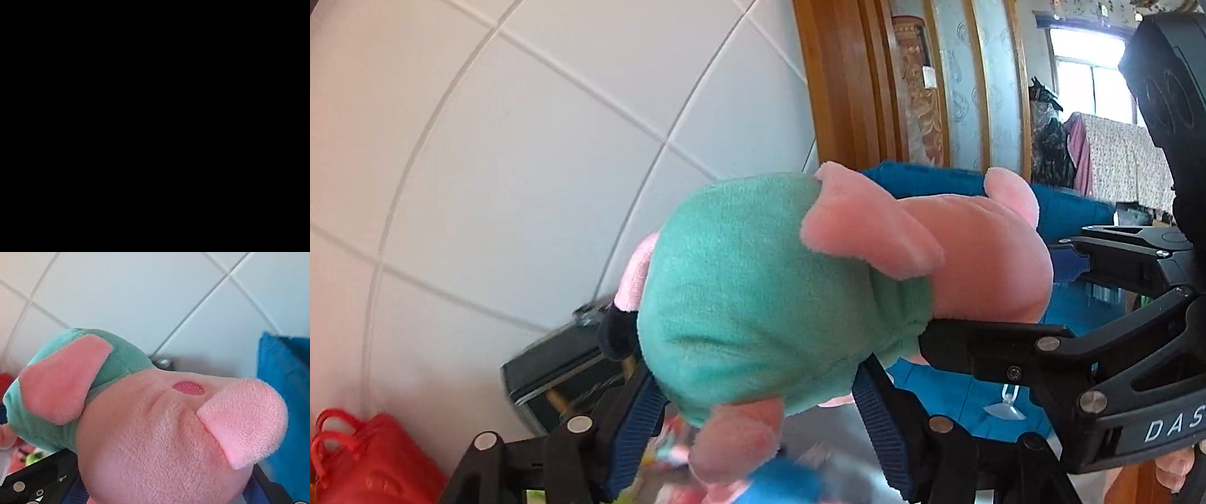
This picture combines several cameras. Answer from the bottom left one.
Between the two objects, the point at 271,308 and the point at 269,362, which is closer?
the point at 269,362

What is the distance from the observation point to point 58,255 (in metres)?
0.545

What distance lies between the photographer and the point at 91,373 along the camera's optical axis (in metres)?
0.104

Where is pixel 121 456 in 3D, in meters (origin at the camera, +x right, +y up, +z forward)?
(-0.013, -0.030, 0.086)

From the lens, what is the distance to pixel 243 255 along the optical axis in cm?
56.2

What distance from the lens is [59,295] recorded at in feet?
1.957

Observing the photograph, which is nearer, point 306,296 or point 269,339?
point 269,339

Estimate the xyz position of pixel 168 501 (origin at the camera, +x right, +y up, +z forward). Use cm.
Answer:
(0.5, -4.7, 7.9)

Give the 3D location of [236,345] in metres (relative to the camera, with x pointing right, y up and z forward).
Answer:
(0.254, 0.106, 0.690)

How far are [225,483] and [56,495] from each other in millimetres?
67

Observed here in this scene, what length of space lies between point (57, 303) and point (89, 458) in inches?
24.80

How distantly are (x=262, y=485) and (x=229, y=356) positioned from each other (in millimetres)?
661

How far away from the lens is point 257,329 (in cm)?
66.7

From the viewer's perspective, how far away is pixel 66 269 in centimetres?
56.6

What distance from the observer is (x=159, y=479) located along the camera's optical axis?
3.18 inches

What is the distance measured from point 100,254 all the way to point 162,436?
0.614m

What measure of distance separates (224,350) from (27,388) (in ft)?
2.192

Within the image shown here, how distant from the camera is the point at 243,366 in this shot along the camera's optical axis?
2.371 ft

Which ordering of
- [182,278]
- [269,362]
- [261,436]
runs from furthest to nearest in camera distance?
[182,278] → [269,362] → [261,436]

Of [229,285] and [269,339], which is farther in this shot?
[229,285]

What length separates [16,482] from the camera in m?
0.116

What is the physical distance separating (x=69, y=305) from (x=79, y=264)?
0.409 feet

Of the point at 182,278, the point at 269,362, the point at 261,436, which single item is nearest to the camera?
the point at 261,436
